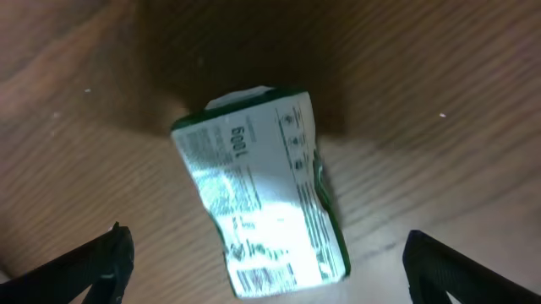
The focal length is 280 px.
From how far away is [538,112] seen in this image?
0.121 metres

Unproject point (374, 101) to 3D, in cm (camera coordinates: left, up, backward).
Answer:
(-4.9, 2.2, -12.5)

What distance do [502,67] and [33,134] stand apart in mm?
226

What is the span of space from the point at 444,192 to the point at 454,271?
0.075 meters

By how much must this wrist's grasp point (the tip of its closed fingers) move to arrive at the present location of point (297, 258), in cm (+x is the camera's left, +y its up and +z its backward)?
(-1.3, -1.1, -2.0)

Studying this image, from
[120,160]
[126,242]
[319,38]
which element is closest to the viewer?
[126,242]

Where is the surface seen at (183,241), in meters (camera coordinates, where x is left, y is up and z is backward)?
(0.047, -0.050, -0.152)

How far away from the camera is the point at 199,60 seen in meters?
0.125

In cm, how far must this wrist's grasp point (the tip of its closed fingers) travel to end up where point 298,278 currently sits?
3.4

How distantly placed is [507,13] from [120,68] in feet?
0.556

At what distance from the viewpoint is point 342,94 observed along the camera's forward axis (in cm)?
12.5

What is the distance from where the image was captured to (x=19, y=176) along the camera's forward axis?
0.485ft

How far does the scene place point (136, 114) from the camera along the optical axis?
0.134 meters

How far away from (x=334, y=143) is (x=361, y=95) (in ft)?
0.084

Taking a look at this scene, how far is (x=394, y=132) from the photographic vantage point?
128 millimetres

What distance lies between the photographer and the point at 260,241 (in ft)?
0.372

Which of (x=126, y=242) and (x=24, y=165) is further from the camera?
(x=24, y=165)

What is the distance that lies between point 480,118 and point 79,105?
19.0 centimetres

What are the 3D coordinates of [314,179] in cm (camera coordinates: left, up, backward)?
(-1.9, -1.2, -11.1)

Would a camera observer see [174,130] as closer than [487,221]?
Yes

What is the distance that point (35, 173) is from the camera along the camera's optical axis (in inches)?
5.78

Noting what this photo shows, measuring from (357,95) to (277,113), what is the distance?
45 mm

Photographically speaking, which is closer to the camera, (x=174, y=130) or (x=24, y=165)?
(x=174, y=130)

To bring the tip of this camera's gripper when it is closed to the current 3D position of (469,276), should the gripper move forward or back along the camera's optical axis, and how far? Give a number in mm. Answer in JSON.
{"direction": "back", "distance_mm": 29}

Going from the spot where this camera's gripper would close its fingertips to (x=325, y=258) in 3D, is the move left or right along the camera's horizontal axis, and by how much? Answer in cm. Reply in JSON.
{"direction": "right", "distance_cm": 2.5}

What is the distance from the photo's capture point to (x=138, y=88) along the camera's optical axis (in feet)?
0.427

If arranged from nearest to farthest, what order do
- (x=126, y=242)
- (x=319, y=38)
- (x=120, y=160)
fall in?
(x=126, y=242)
(x=319, y=38)
(x=120, y=160)
